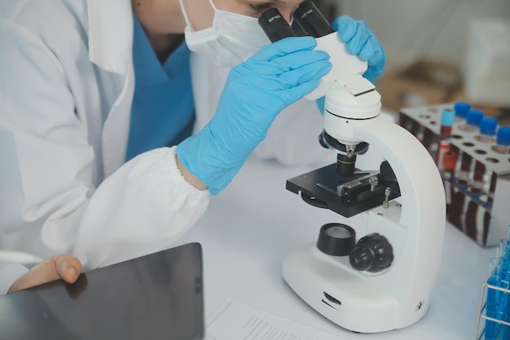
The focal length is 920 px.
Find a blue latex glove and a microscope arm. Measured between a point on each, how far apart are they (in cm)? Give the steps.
Blue latex glove: pixel (252, 107), depth ~ 102.4 cm
Microscope arm: pixel (413, 200), depth ~ 94.4 cm
Offset in the image plane ~ 19.5 cm
Depth offset = 102.4 - 94.4 = 8.0 cm
Total distance = sqrt(offset in the image plane**2 + depth offset**2) = sqrt(19.5**2 + 8.0**2) = 21.1 cm
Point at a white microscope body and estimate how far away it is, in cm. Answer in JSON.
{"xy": [388, 218], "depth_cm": 98.1}
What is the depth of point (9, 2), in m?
1.093
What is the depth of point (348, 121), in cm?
96.0
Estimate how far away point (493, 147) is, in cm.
114.1
